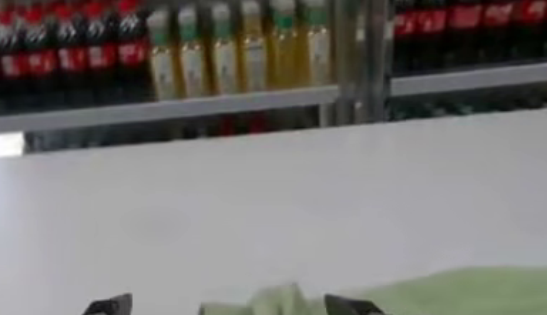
checking depth order, point [205, 270] or point [510, 74] nearer the camera? Answer in a sentence.
=> I'd say point [205, 270].
Range to point [89, 123]? Report lengths in centimetres. Tell me briefly.
=> Estimated at 109.3 centimetres.
For this image, determine the depth of point [517, 119]. Report lengths in centimetres. Tell me briefly.
=> Roughly 60.4 centimetres from the viewpoint.
Distance of point [463, 233] from the lens? Report lengths in centimetres. Tell me briefly.
=> Maybe 37.4 centimetres.
How far back from the lens is point [2, 89]? Report lengths in centimetres. Answer in a sentence.
=> It's 106.0 centimetres away.
camera to point [268, 9] distance pls
Report lengths in centimetres. Tell me briefly.
=> Roughly 115.5 centimetres from the viewpoint.
